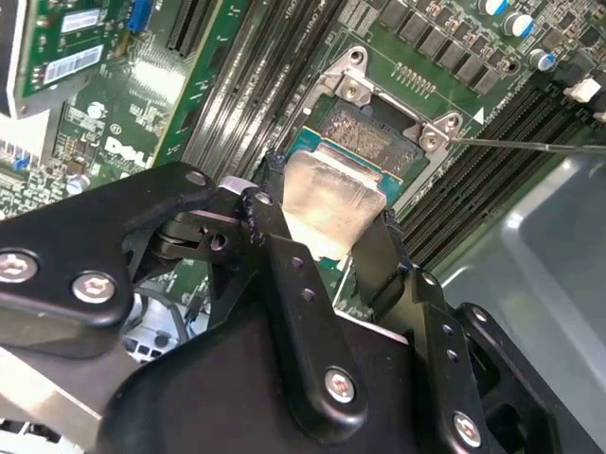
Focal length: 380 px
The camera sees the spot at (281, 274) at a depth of eight centimetres.
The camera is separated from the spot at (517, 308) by eighteen centimetres.
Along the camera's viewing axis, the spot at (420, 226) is twenty-one centimetres out.
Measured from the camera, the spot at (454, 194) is twenty centimetres away.
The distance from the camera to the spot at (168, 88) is seventeen centimetres.
